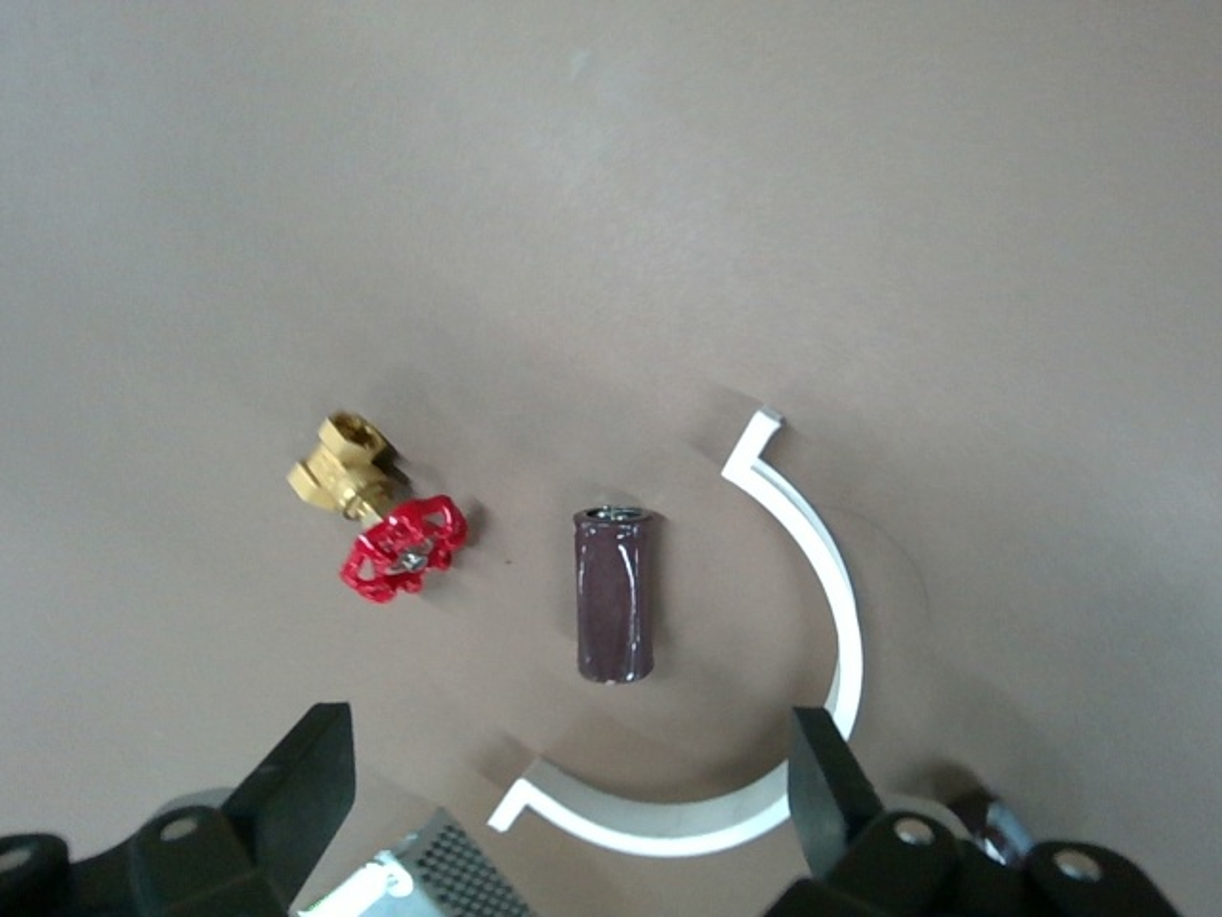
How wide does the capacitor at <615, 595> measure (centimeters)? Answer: 2.8 cm
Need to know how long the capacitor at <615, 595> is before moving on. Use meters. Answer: 0.066 m
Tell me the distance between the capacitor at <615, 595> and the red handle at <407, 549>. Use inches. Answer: 3.2 in
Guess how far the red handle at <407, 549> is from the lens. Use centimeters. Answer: 27.9 cm
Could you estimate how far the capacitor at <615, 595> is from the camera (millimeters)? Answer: 274 mm
